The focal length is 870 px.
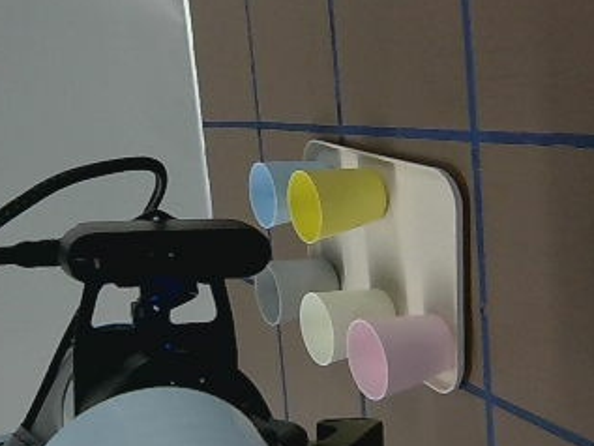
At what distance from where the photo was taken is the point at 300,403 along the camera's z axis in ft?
3.986

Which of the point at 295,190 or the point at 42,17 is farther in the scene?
the point at 42,17

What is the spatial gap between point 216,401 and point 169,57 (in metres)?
1.411

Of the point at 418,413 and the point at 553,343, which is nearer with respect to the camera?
the point at 553,343

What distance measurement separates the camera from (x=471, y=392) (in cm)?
83.8

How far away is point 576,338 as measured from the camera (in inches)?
27.46

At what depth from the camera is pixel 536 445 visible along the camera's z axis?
76.3 centimetres

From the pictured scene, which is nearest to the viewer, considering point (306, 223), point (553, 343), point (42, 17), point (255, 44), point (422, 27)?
point (553, 343)

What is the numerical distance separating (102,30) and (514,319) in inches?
41.22

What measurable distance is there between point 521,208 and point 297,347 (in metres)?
0.535

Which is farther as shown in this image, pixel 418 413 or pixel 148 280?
pixel 418 413

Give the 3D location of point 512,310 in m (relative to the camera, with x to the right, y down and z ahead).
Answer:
(0.182, 0.074, 0.762)

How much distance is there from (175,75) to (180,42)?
0.063m

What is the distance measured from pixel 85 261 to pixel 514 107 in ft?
1.502

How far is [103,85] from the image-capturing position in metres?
1.568

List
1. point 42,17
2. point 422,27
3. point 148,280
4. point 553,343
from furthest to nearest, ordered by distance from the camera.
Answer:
1. point 42,17
2. point 422,27
3. point 553,343
4. point 148,280

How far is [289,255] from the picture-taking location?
1170mm

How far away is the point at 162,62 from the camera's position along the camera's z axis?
63.00 inches

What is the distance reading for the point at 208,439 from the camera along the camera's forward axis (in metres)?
0.235

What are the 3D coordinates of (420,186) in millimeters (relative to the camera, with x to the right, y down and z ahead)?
(119, -35, 858)

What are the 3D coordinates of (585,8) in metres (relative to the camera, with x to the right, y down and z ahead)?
(0.201, -0.150, 0.630)

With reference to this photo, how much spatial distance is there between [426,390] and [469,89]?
12.72 inches

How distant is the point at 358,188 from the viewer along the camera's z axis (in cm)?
90.4
